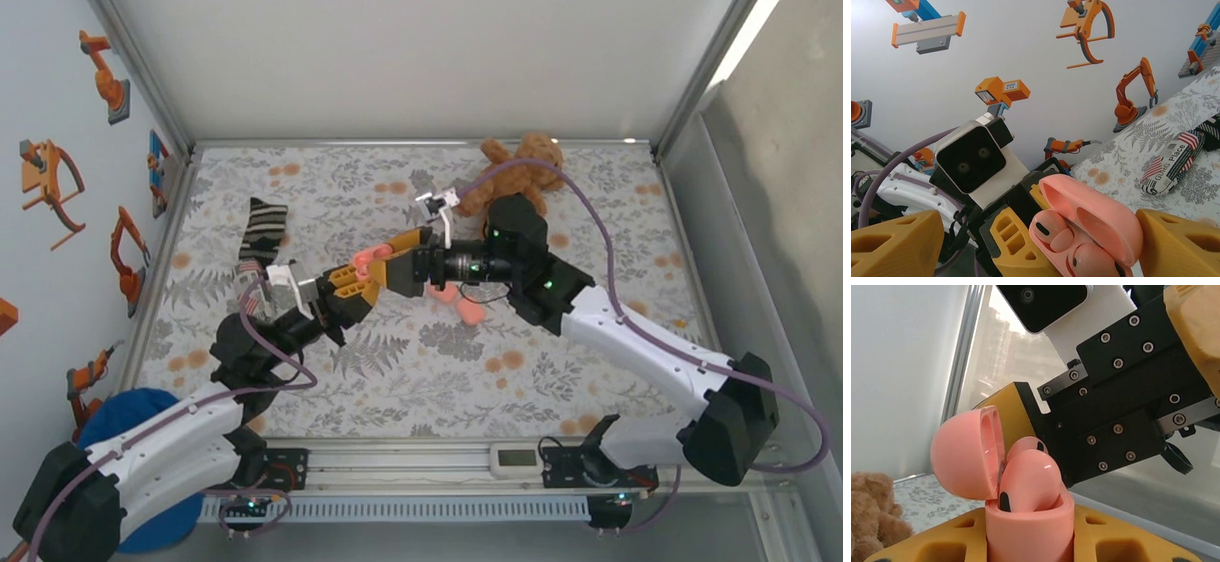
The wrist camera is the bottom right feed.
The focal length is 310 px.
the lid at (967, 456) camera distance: 2.6 in
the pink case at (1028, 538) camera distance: 2.5 in
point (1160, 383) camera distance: 5.9 in
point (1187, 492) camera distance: 30.1 in
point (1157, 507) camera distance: 31.2 in
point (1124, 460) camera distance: 6.3 in
